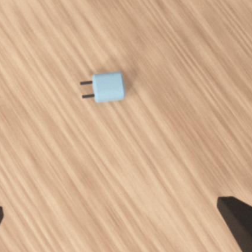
- fingertips to the plug at 106,86 along approach axis (inches): 10.6
